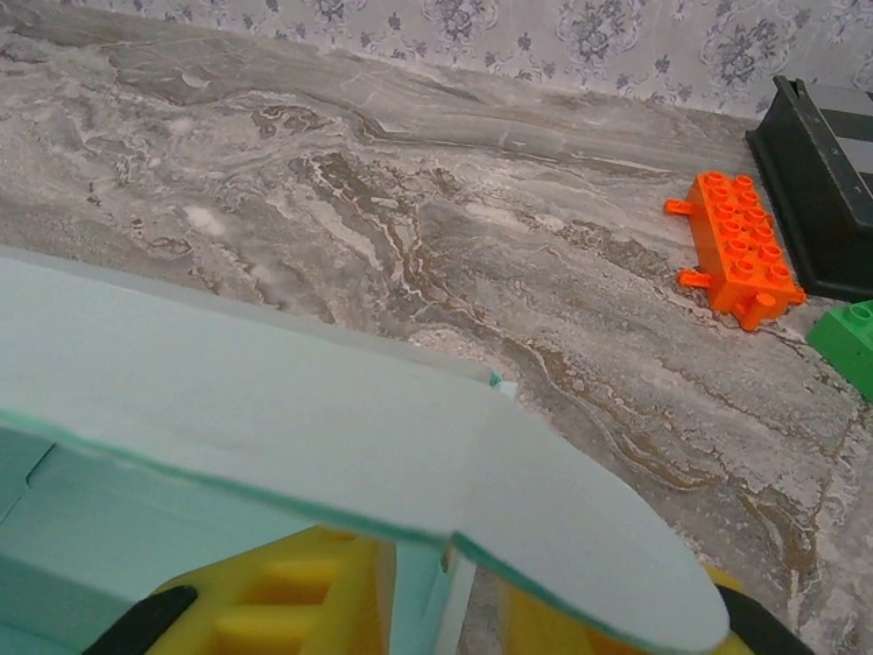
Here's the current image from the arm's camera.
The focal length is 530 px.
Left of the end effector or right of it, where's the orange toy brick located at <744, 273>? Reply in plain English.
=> To center on the orange toy brick located at <744, 273>, the arm must translate right.
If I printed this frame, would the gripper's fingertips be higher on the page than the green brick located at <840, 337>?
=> No.
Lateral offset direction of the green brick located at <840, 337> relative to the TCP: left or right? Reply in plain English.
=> Compared with the jaws, the green brick located at <840, 337> is off to the right.
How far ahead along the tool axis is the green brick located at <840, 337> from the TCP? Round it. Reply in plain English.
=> The along-axis distance from the fingertips to the green brick located at <840, 337> works out to 14 cm.
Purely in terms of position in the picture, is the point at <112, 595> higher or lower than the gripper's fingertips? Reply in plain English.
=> In the picture, the point at <112, 595> appears lower than the gripper's fingertips.
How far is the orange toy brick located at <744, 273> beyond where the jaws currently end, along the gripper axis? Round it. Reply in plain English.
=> The remaining forward travel before the fingers are even with the orange toy brick located at <744, 273> is 16 cm.
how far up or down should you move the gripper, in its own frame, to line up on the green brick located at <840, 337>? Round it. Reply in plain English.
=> The gripper's vertical error to the green brick located at <840, 337>, expressed in its own frame, is 3 cm down.
